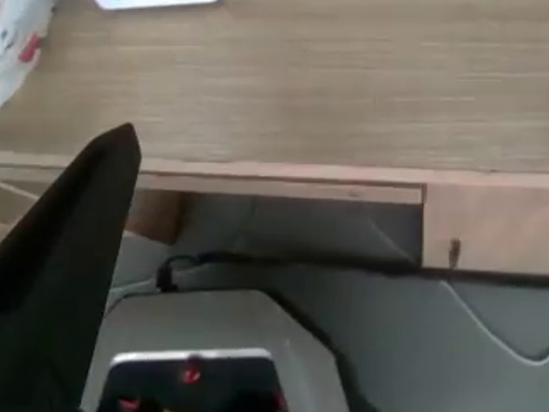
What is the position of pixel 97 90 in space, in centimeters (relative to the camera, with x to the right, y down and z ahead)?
(-12.9, -8.5, 40.6)

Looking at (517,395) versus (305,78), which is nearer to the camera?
(305,78)

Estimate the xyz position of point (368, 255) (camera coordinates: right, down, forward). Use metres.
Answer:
(0.175, 0.089, 1.021)

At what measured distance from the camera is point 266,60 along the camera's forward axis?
0.38 metres

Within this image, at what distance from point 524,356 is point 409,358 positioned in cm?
20.0

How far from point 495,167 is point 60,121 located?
0.30 meters

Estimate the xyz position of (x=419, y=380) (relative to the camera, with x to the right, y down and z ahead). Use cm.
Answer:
(25.7, 30.7, 98.1)

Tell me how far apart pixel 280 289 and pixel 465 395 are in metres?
0.38

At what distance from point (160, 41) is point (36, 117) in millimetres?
106

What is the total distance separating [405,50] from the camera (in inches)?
14.20

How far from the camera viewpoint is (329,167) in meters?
0.35

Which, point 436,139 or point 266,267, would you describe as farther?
point 266,267

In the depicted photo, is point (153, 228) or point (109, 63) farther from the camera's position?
point (153, 228)

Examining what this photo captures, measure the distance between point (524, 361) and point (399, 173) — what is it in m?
0.77

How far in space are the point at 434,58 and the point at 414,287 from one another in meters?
0.73

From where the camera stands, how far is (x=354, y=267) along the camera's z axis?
1032 millimetres

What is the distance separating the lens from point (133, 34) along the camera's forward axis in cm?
41.2

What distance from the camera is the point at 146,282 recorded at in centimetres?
111.0

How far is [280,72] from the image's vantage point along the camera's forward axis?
37.7 centimetres

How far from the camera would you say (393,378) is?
0.99 meters

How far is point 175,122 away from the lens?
384 millimetres
